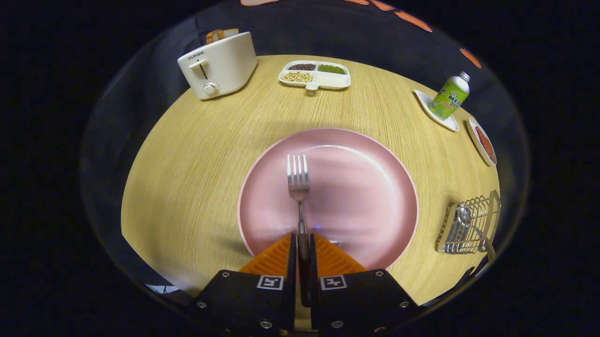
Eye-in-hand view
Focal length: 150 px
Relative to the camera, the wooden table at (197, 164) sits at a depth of 20.3 cm.
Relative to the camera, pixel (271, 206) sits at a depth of 16.8 cm.
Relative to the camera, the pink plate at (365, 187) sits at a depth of 18.0 cm.
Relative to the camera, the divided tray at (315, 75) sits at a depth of 26.9 cm.
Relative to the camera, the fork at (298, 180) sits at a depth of 17.9 cm.
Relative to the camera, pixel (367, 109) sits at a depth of 24.7 cm.
